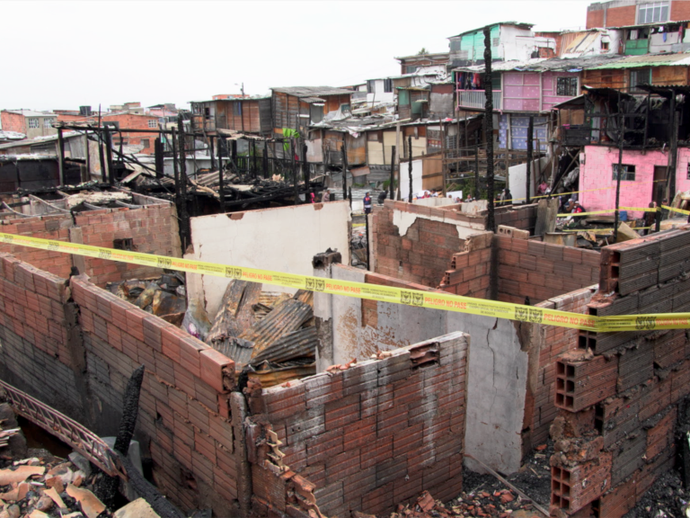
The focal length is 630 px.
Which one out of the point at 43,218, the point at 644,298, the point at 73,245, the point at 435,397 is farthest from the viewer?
the point at 43,218

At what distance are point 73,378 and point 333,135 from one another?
109 ft

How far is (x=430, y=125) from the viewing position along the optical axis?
3550 cm

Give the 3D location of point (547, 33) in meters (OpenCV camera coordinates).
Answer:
(13.30, -14.78, 40.58)

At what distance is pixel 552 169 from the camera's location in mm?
28970

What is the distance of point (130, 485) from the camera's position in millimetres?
6610

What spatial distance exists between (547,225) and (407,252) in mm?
2802

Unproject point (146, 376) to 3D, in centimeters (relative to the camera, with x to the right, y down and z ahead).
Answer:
(-221, 131, 717)

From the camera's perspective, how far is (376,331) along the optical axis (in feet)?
30.7

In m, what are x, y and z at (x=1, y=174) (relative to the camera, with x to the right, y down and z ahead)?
(-14.22, -3.49, 26.94)

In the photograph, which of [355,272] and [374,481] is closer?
[374,481]

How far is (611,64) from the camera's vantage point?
28.1 metres

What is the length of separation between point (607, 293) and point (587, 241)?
423 inches

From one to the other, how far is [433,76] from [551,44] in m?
7.88

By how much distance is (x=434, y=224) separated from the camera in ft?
38.7

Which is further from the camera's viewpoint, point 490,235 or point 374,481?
point 490,235

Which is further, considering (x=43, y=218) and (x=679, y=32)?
(x=679, y=32)

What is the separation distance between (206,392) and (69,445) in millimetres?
2721

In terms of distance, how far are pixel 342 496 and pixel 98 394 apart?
3954 mm

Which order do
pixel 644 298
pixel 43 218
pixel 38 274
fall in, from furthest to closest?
pixel 43 218 > pixel 38 274 > pixel 644 298

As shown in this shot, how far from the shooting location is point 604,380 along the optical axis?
218 inches

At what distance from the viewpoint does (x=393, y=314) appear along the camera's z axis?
355 inches

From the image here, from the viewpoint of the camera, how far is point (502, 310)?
22.5ft
